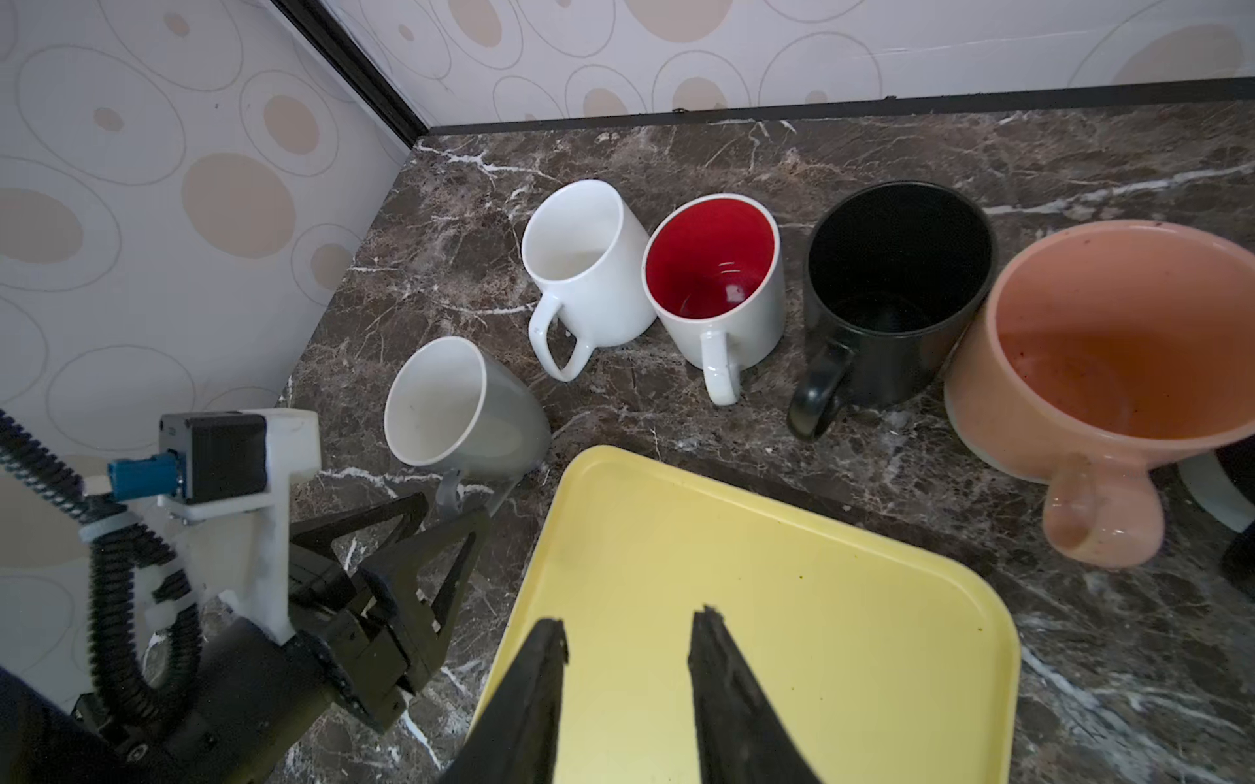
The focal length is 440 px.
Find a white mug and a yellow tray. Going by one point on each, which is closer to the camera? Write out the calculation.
White mug: pixel (468, 436), depth ≈ 26.2 cm
Yellow tray: pixel (878, 641), depth ≈ 23.3 cm
Depths: 23.3 < 26.2
Answer: yellow tray
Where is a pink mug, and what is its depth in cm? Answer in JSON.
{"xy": [1100, 382], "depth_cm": 23.4}
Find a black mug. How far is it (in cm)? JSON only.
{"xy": [899, 257], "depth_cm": 25.3}
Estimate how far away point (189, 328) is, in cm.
48.3
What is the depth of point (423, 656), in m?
0.212
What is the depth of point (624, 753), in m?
0.261
